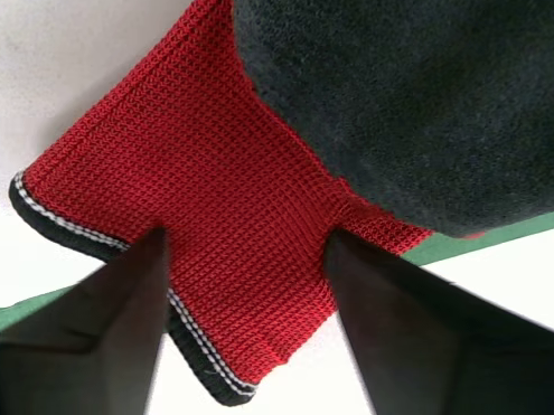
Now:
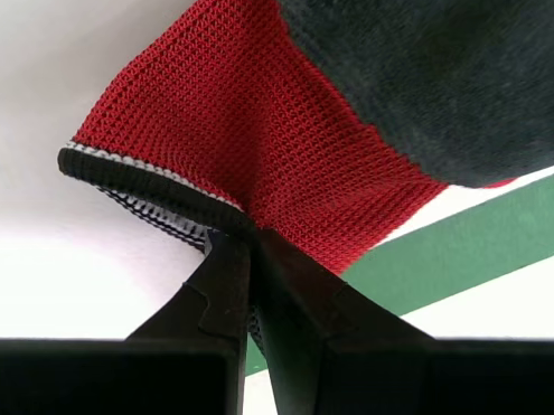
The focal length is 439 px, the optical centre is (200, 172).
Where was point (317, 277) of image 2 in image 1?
on the gripper
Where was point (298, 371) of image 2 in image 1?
on the gripper
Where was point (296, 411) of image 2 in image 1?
on the gripper
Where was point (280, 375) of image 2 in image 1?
on the gripper
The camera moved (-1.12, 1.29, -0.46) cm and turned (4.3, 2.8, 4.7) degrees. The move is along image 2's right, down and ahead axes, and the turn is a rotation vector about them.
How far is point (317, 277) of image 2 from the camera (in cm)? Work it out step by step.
Match in image 1: it moves with the camera, so can't triangulate
Estimated depth: about 7.5 cm
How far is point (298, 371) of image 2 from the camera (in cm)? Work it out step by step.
Match in image 1: it moves with the camera, so can't triangulate
Estimated depth: about 6.7 cm
